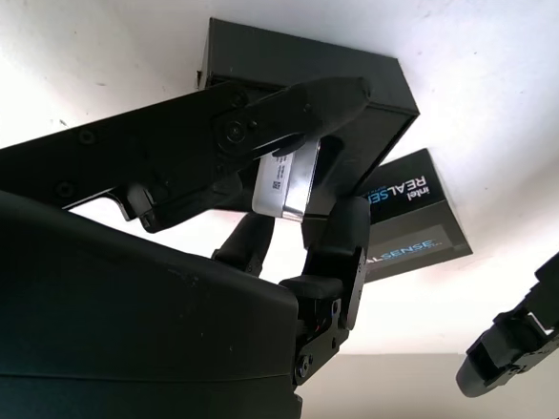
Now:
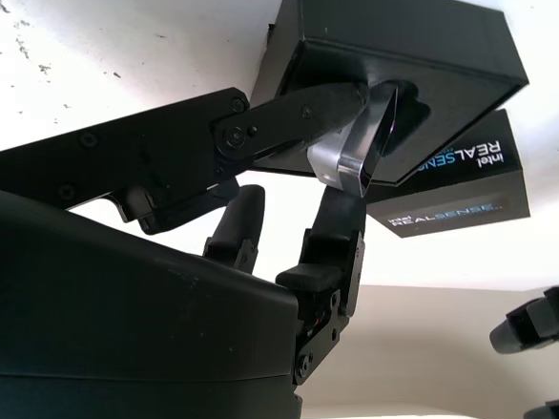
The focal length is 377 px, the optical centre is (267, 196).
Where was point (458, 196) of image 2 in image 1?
[394, 231]
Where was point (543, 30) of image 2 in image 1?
[437, 74]
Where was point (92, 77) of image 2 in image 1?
[39, 124]
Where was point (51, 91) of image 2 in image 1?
[1, 138]
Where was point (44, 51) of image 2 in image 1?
out of view
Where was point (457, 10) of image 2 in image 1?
[356, 55]
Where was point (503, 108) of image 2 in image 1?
[421, 146]
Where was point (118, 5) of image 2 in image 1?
[60, 56]
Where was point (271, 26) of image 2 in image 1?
[198, 73]
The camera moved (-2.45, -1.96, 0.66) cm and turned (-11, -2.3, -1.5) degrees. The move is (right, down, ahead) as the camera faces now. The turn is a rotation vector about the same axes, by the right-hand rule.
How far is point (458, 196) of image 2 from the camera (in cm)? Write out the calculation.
In image 1: (394, 231)
Lens distortion: small
With the camera's turn undone = (394, 231) rotated by (11, 2.3, 1.5) degrees = (411, 162)
Parallax in x = 411 − 458 = -47 px
Pixels from centre = 411 − 267 = 144 px
Depth = (focal length × move right − pixels from centre × move ahead) ÷ parallax = (377 × (-2.45) − 144 × 0.66) ÷ (-47) = (-923.65 − 95.04) ÷ (-47) = -1018.69 ÷ (-47) = 21.7 cm
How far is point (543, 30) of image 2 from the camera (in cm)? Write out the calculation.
In image 1: (437, 74)
Lens distortion: small
With the camera's turn undone = (437, 74) rotated by (11, 2.3, 1.5) degrees = (476, -11)
Parallax in x = 476 − 543 = -67 px
Pixels from centre = 476 − 267 = 209 px
Depth = (focal length × move right − pixels from centre × move ahead) ÷ parallax = (377 × (-2.45) − 209 × 0.66) ÷ (-67) = (-923.65 − 137.94) ÷ (-67) = -1061.59 ÷ (-67) = 15.8 cm
